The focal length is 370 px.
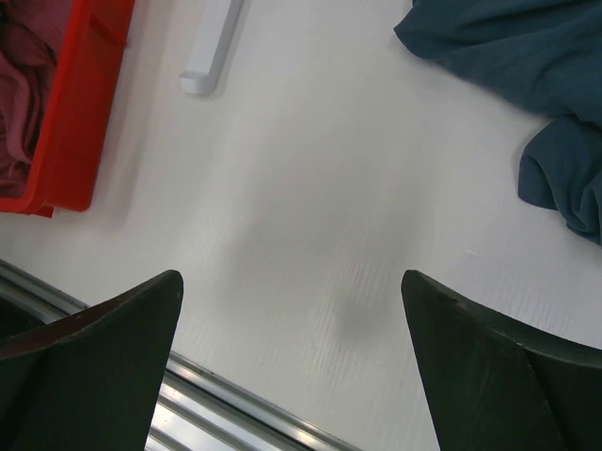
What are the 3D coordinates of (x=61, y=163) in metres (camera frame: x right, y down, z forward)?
(-0.238, -0.064, 0.362)

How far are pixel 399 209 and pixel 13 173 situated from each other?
38.6 centimetres

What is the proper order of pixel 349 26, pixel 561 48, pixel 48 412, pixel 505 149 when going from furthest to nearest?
pixel 349 26
pixel 505 149
pixel 561 48
pixel 48 412

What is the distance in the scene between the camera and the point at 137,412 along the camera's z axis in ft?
0.36

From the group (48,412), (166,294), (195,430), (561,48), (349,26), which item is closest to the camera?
(48,412)

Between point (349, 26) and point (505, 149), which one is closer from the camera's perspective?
point (505, 149)

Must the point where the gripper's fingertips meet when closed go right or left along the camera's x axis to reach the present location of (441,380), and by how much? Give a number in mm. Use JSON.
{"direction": "right", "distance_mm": 46}

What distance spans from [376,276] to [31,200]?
31.6 cm

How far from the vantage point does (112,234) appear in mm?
396

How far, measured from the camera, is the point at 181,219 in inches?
14.71

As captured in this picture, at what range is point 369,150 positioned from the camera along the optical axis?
0.33m

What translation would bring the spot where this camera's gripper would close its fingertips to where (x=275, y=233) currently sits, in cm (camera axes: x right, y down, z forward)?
(-2.0, -1.6, 19.1)

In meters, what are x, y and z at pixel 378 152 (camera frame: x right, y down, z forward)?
(0.068, -0.067, 0.325)

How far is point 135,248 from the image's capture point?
384 mm

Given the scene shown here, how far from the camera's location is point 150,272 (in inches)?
14.68

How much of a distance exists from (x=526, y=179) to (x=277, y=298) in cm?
22.2

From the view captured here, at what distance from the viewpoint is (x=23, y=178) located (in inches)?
14.76

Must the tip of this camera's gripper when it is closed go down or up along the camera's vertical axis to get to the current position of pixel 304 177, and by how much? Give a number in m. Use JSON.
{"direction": "up", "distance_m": 0.068}

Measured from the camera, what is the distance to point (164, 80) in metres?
0.41

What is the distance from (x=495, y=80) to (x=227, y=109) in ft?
0.81

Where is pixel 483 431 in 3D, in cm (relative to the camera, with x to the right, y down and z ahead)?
(4.3, 4.8, 8.6)

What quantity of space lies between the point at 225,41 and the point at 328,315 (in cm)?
29.9

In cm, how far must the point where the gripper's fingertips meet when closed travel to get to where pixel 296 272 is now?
17.9

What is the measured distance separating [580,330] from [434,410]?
20.9cm

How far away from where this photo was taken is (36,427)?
0.07 metres

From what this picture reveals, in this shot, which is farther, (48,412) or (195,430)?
(195,430)

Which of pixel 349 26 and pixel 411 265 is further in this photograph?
pixel 349 26
